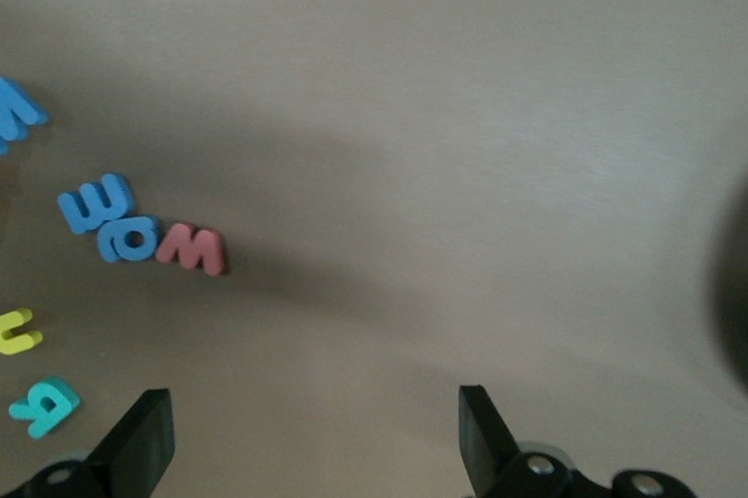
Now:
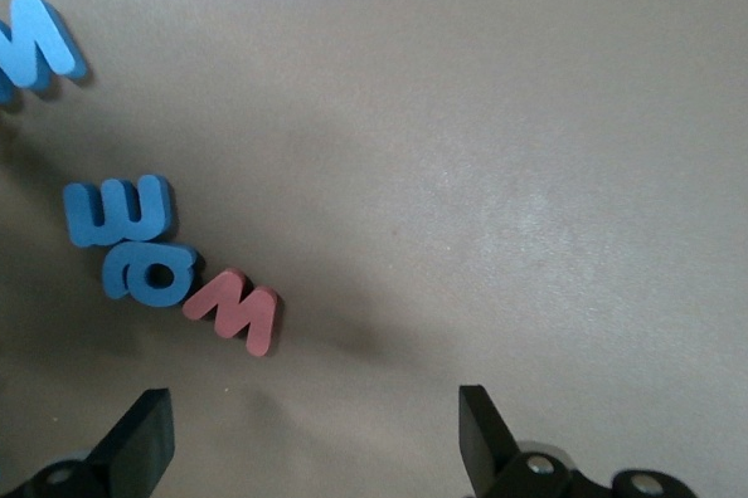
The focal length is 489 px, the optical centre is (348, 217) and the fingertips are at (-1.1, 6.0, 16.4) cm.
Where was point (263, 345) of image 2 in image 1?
[216, 267]
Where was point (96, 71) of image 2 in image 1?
[56, 116]
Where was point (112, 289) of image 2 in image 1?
[108, 256]
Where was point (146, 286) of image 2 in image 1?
[128, 248]
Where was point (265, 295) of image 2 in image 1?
[207, 233]
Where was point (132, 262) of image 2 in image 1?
[115, 235]
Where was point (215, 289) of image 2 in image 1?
[173, 238]
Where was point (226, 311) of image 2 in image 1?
[184, 250]
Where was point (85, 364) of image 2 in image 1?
[108, 312]
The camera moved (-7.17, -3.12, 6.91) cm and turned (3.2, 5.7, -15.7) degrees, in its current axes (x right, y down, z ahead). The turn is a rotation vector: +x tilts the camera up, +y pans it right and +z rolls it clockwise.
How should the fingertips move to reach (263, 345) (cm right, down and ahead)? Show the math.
Match in image 1: (216, 267)
Lens distortion: small
With the camera's turn undone = (216, 267) rotated by (-3.2, -5.7, 15.7) degrees = (149, 251)
Shift in x = 149 - 263 = -114 px
Pixels from centre = 149 - 348 = -199 px
Depth = (focal length * move right - pixels from centre * move ahead) / shift = (489 * (-7.17) - (-199) * 6.91) / (-114) = (-3506.13 - (-1375.09)) / (-114) = -2131.04 / (-114) = 18.7 cm
Right of the camera = (x - centre x) * depth / focal length = (263 - 348) * 18.7 / 489 = -3.3 cm
Down from the camera = (y - centre y) * depth / focal length = (345 - 217) * 18.7 / 489 = 4.9 cm
Offset = (right, down, depth) - fingertips = (-3.3, 4.9, 18.7) - (-1.1, 6.0, 16.4) = (-2.2, -1.1, 2.3) cm
Between the fingers? no
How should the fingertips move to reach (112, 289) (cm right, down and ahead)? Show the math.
Match in image 1: (108, 256)
Lens distortion: small
With the camera's turn undone = (108, 256) rotated by (-3.2, -5.7, 15.7) degrees = (39, 209)
Shift in y = 209 - 289 = -80 px
Pixels from centre = 209 - 217 = -8 px
Depth = (focal length * move down - pixels from centre * move ahead) / shift = (489 * (-3.12) - (-8) * 6.91) / (-80) = (-1525.68 - (-55.28)) / (-80) = -1470.4 / (-80) = 18.4 cm
Right of the camera ≈ -9.0 cm
Down from the camera ≈ 2.8 cm
Offset = (right, down, depth) - fingertips = (-9.0, 2.8, 18.4) - (-1.1, 6.0, 16.4) = (-7.9, -3.2, 2.0) cm
Between the fingers? no
